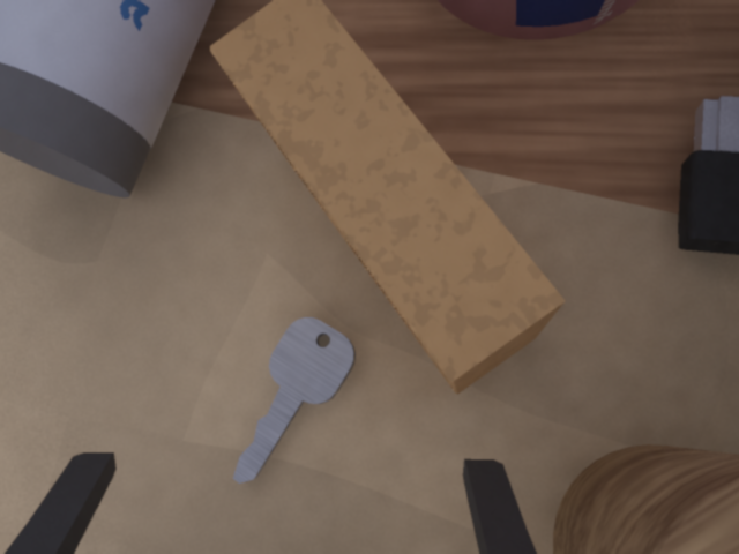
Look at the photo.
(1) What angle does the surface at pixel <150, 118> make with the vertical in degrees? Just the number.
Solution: 6
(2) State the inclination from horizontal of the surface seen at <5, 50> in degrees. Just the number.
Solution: 2
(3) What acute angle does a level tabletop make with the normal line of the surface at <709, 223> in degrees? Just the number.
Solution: 88
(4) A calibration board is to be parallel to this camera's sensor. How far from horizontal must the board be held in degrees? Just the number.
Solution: 15
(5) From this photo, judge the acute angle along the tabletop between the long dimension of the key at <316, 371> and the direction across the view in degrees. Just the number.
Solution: 58
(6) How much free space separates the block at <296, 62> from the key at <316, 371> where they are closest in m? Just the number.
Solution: 0.015
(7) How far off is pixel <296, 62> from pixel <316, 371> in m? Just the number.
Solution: 0.081
